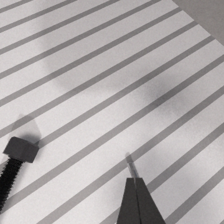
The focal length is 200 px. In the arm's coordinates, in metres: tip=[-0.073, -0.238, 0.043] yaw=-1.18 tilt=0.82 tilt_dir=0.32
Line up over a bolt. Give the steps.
Bolt: pixel (2, 188)
Where the gripper would land, going straight down: (118, 192)
Offset right in the image ≈ -0.118 m
Offset up in the image ≈ 0.005 m
Image right, in the arm's axes = (cos(yaw), sin(yaw)) = (cos(-1.18), sin(-1.18)) = (0.381, -0.925)
Image up, in the arm's axes = (-sin(yaw), cos(yaw)) = (0.925, 0.381)
Move = offset right · image right + offset up · image up = -0.118 · (0.381, -0.925) + 0.005 · (0.925, 0.381) = (-0.040, 0.111) m
Goal = tip + move = (-0.073, -0.238) + (-0.040, 0.111) = (-0.113, -0.127) m
Distance to move = √((-0.040)² + 0.111²) = 0.118 m
Lined up before the move (within 0.02 m)? 0.118 ≥ 0.02, so no
